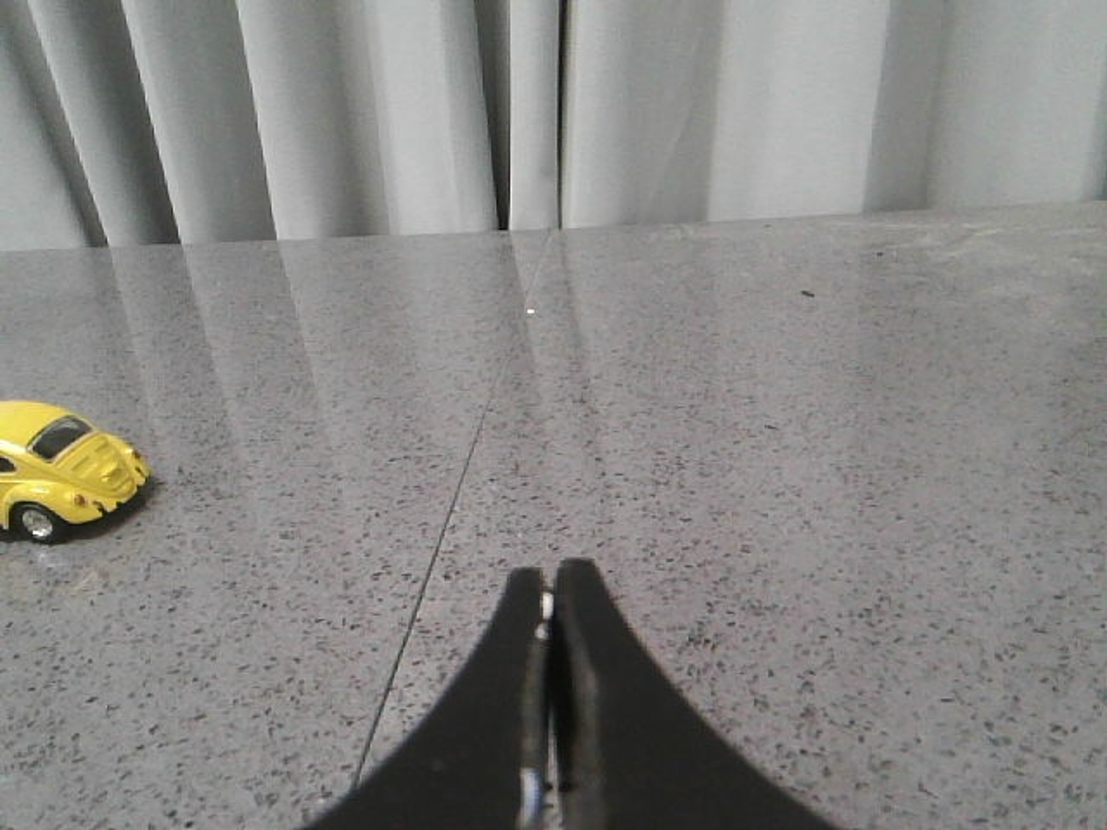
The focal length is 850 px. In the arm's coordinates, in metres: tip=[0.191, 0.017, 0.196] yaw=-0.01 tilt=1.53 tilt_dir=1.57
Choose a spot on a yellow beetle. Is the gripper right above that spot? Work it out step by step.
Yellow beetle: pixel (68, 466)
Spot straight below the gripper: below the picture
Gap right in the picture ≈ -0.184 m
Gap up in the picture ≈ 0.178 m
Picture right, in the arm's axes = (cos(yaw), sin(yaw)) = (cos(-0.01), sin(-0.01)) = (1.000, -0.010)
Picture up, in the arm's axes = (-sin(yaw), cos(yaw)) = (0.010, 1.000)
Move = gap right × picture right + gap up × picture up = -0.184 × (1.000, -0.010) + 0.178 × (0.010, 1.000) = (-0.182, 0.180) m
Target = tip + move = (0.191, 0.017) + (-0.182, 0.180) = (0.009, 0.197) m
Distance to move = √((-0.182)² + 0.180²) = 0.256 m
Lined up (within 0.02 m)? 0.256 ≥ 0.02, so no
